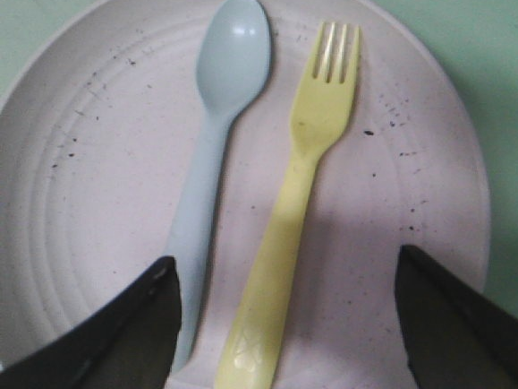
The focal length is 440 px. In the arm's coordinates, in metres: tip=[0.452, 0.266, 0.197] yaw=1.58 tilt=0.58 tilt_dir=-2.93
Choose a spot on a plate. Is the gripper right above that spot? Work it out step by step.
Plate: at (100, 117)
Where the gripper would land: (316, 274)
Offset right in the image ≈ -0.098 m
Offset up in the image ≈ 0.074 m
Image right, in the arm's axes = (cos(yaw), sin(yaw)) = (cos(1.58), sin(1.58)) = (-0.009, 1.000)
Image up, in the arm's axes = (-sin(yaw), cos(yaw)) = (-1.000, -0.009)
Move = offset right × image right + offset up × image up = -0.098 × (-0.009, 1.000) + 0.074 × (-1.000, -0.009) = (-0.073, -0.099) m
Target = tip + move = (0.452, 0.266) + (-0.073, -0.099) = (0.379, 0.167) m
Length of the move = √((-0.073)² + (-0.099)²) = 0.123 m
Lined up (within 0.02 m)? 0.123 ≥ 0.02, so no
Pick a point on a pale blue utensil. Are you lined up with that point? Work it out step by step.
Pale blue utensil: at (233, 64)
Where the gripper would land: (316, 274)
Offset right in the image ≈ -0.033 m
Offset up in the image ≈ 0.093 m
Image right, in the arm's axes = (cos(yaw), sin(yaw)) = (cos(1.58), sin(1.58)) = (-0.009, 1.000)
Image up, in the arm's axes = (-sin(yaw), cos(yaw)) = (-1.000, -0.009)
Move = offset right × image right + offset up × image up = -0.033 × (-0.009, 1.000) + 0.093 × (-1.000, -0.009) = (-0.093, -0.034) m
Target = tip + move = (0.452, 0.266) + (-0.093, -0.034) = (0.359, 0.232) m
Length of the move = √((-0.093)² + (-0.034)²) = 0.099 m
Lined up (within 0.02 m)? 0.099 ≥ 0.02, so no
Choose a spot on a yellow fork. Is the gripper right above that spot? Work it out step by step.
Yellow fork: at (325, 95)
Where the gripper would land: (316, 274)
Offset right in the image ≈ 0.008 m
Offset up in the image ≈ 0.075 m
Image right, in the arm's axes = (cos(yaw), sin(yaw)) = (cos(1.58), sin(1.58)) = (-0.009, 1.000)
Image up, in the arm's axes = (-sin(yaw), cos(yaw)) = (-1.000, -0.009)
Move = offset right × image right + offset up × image up = 0.008 × (-0.009, 1.000) + 0.075 × (-1.000, -0.009) = (-0.075, 0.007) m
Target = tip + move = (0.452, 0.266) + (-0.075, 0.007) = (0.377, 0.273) m
Length of the move = √((-0.075)² + 0.007²) = 0.075 m
Lined up (within 0.02 m)? 0.075 ≥ 0.02, so no
